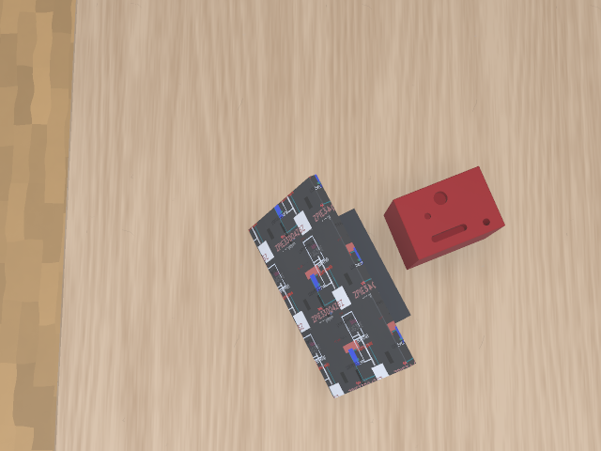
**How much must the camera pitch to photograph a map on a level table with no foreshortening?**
9 deg

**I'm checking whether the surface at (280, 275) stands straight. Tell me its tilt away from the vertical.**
31 deg

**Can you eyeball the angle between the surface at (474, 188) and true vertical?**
90 deg

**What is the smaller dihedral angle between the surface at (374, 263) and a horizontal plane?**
0 deg

